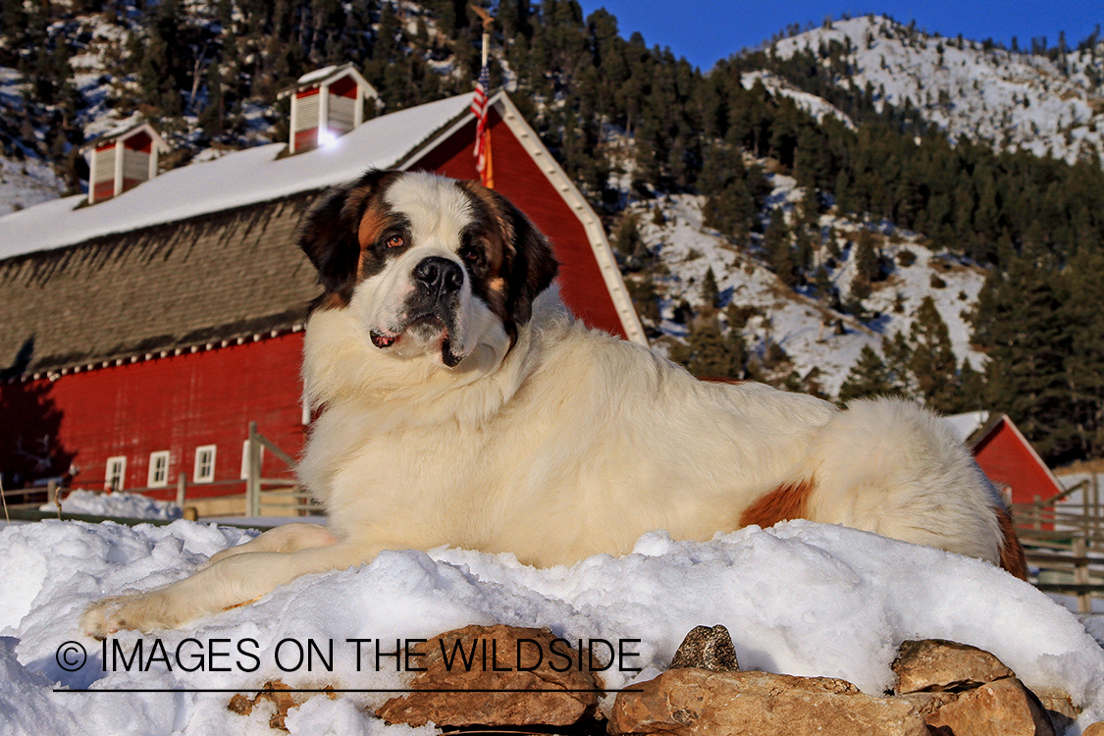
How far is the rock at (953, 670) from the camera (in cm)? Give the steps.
Opposite edges: (895, 683), (1015, 674)
Physical span ~ 33.4 cm
Apparent span = sqrt((1015 - 895)**2 + (683 - 674)**2) = 120 px
Focal length ~ 940 px
Depth = focal length * physical span / apparent span = 940 * 33.4 / 120 = 261.6 cm
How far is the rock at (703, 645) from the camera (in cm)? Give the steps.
Opposite edges: (669, 665), (738, 665)
Physical span ~ 19.3 cm
Apparent span = 738 - 669 = 69 px
Depth = focal length * physical span / apparent span = 940 * 19.3 / 69 = 262.9 cm
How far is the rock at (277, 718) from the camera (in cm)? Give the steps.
Opposite edges: (227, 704), (287, 729)
Physical span ~ 18.2 cm
Apparent span = sqrt((287 - 227)**2 + (729 - 704)**2) = 65 px
Depth = focal length * physical span / apparent span = 940 * 18.2 / 65 = 263.2 cm
